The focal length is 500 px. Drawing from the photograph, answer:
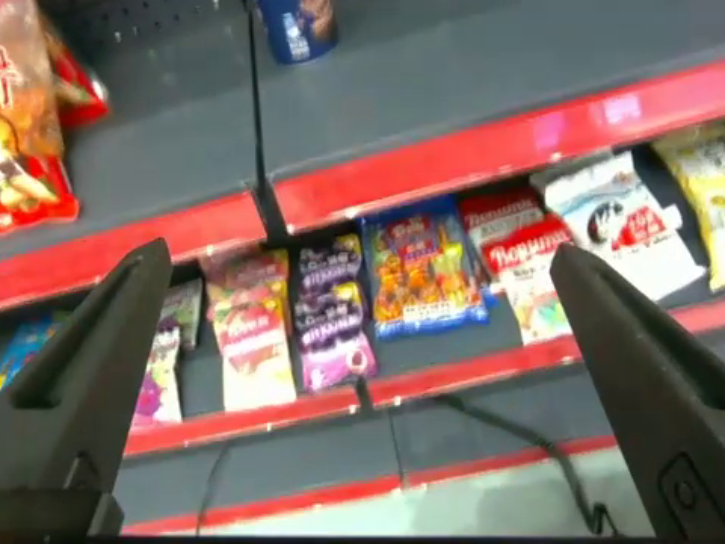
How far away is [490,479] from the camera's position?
3.454 ft

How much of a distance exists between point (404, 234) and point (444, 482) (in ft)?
1.832

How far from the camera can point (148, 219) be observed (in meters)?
0.396

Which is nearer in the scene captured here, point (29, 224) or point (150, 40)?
point (29, 224)

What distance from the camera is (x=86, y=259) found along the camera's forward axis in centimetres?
40.8

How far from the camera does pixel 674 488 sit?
0.089 meters

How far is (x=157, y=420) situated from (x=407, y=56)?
0.617 metres

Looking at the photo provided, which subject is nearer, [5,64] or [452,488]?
[5,64]

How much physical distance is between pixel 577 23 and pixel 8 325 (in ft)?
3.356

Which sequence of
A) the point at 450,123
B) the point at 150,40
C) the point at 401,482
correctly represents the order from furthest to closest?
the point at 401,482 → the point at 150,40 → the point at 450,123

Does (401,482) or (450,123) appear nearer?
(450,123)

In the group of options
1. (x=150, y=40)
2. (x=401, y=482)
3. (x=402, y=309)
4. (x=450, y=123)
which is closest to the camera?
(x=450, y=123)

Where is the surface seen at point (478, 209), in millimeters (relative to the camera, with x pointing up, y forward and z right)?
(102, 840, 187)

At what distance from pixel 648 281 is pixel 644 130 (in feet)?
1.290

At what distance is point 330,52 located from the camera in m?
0.471

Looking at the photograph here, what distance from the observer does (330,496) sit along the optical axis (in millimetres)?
1031

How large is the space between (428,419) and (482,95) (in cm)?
80.9

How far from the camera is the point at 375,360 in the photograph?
0.730 metres

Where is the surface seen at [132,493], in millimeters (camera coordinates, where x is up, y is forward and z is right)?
(-493, 1065, -514)

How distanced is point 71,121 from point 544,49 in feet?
1.502

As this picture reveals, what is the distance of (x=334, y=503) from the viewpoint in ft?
3.442

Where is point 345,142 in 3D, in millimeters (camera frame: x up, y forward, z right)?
(100, 390, -15)

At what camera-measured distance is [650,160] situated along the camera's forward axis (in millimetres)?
838
